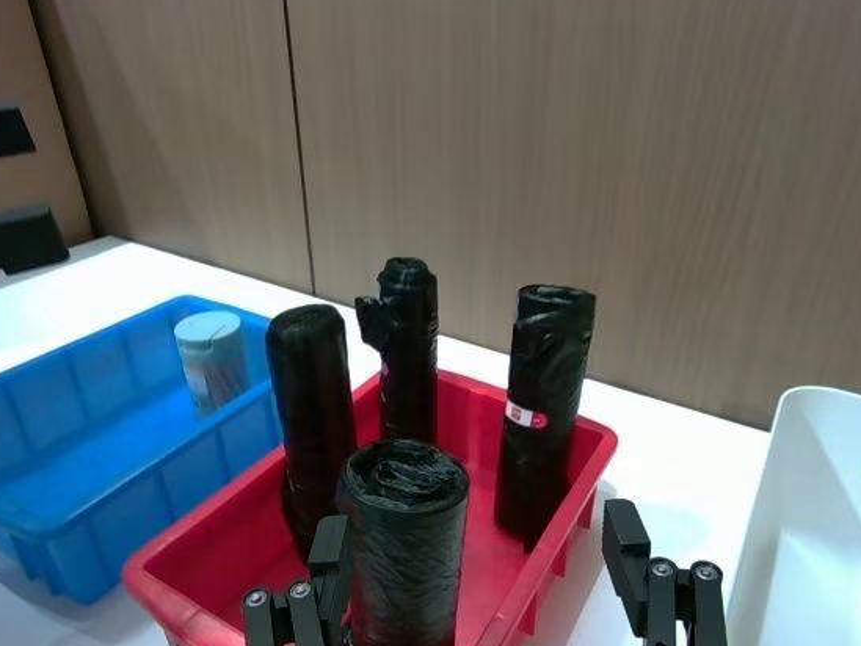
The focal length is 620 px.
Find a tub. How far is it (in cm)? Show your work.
Location: (207, 358)
Opposite edges: (182, 368), (243, 354)
Size in the image = √((243 - 182)² + (368 - 354)²) = 63 px
Real size ≈ 4.6 cm
Distance = focal length · real size / size in the image = 620 · 4.6 / 63 = 45.3 cm
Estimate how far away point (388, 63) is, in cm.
56.2
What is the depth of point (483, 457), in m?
0.46
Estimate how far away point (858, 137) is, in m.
0.41
